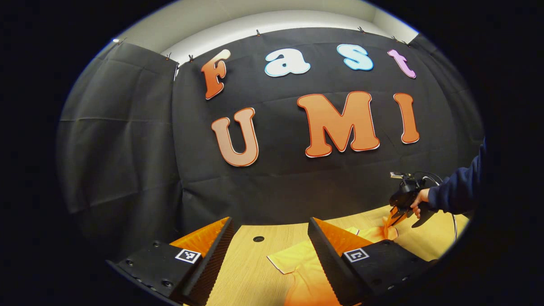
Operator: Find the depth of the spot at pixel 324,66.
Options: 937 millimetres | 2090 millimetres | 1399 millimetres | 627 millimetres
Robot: 627 millimetres
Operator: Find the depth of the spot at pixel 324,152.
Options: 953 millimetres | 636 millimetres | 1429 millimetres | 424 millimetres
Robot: 636 millimetres
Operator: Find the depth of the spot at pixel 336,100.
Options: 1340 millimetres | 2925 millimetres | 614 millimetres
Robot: 614 millimetres
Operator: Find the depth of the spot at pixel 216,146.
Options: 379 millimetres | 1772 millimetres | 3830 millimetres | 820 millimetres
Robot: 820 millimetres
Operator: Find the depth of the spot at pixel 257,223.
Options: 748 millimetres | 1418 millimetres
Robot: 748 millimetres
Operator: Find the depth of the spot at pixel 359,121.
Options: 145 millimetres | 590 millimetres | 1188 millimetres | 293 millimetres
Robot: 590 millimetres
